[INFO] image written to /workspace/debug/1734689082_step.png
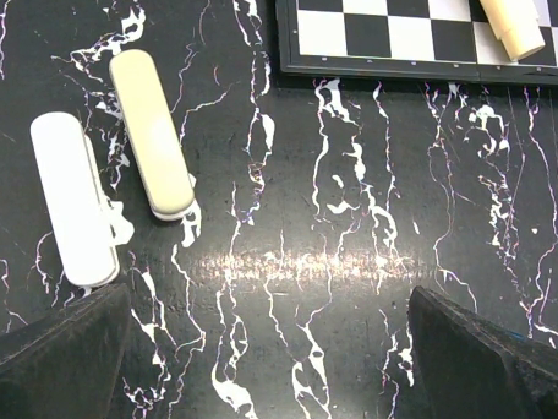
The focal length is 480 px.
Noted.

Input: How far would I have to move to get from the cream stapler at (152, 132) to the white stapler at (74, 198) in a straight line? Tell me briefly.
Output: Close to 6.2 centimetres.
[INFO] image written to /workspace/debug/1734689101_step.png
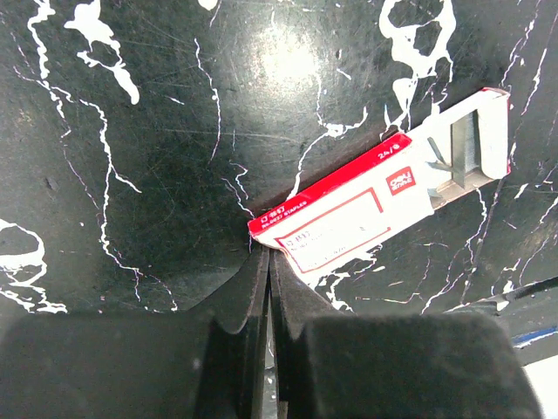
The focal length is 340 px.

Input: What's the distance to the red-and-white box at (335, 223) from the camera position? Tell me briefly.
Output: 13.3 centimetres or so.
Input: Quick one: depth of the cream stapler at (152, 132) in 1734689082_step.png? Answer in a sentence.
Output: It's 29.9 centimetres away.
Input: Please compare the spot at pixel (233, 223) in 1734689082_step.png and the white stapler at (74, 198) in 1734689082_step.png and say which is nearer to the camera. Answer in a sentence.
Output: That's the white stapler at (74, 198) in 1734689082_step.png.
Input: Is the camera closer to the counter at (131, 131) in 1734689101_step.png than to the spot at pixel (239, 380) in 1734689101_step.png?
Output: no
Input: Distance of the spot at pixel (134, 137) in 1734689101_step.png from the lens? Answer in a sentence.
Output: I'd say 10.7 centimetres.
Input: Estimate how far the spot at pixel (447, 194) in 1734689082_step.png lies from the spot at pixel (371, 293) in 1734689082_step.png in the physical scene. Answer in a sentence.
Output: The distance is about 10.1 centimetres.
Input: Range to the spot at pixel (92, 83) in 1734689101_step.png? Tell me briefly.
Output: 9.5 centimetres or so.
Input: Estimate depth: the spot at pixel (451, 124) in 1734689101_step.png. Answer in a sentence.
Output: That's 12.9 centimetres.
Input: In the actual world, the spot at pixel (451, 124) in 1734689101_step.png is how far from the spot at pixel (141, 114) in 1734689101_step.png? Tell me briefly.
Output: Roughly 11.1 centimetres in a straight line.
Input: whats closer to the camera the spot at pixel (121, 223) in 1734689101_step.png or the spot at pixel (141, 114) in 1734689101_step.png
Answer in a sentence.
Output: The spot at pixel (141, 114) in 1734689101_step.png is in front.
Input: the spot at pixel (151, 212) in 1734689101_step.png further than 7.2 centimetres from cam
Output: yes
